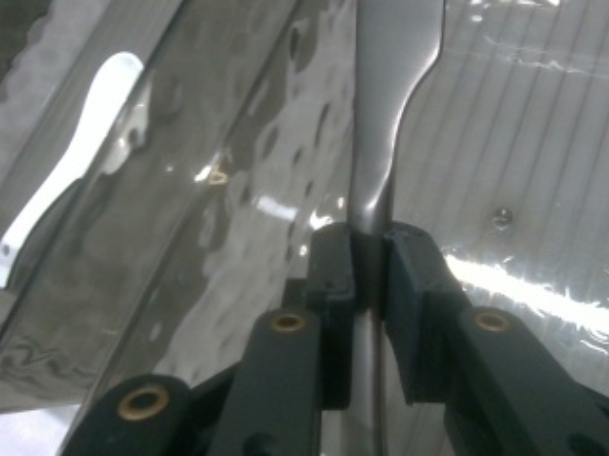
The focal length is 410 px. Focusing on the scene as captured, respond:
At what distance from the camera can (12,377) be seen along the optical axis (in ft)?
0.405

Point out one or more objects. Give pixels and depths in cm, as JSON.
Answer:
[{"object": "metal table knife", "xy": [394, 57], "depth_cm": 8.2}, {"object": "white spoon", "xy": [71, 171], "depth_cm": 21.5}]

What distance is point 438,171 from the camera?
17.3 centimetres

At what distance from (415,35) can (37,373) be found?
0.142m

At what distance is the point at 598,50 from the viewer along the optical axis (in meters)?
0.168

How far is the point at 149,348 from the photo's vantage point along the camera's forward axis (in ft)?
0.566

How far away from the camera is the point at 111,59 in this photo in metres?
0.215

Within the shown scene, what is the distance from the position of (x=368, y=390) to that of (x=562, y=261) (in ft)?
0.332

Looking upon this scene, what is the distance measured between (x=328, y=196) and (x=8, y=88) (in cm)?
22.2

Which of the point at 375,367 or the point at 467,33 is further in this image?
the point at 467,33

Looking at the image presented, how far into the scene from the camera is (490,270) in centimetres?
15.4

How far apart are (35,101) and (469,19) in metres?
0.250

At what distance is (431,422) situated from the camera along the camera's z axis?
144 mm

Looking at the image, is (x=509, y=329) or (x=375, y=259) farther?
(x=375, y=259)

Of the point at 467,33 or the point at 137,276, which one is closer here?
the point at 137,276

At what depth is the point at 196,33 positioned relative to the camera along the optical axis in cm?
14.6

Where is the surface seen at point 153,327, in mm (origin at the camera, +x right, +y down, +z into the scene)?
(-61, 41, 171)

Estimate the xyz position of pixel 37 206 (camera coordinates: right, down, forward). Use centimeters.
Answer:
(-13.3, -1.1, 21.3)
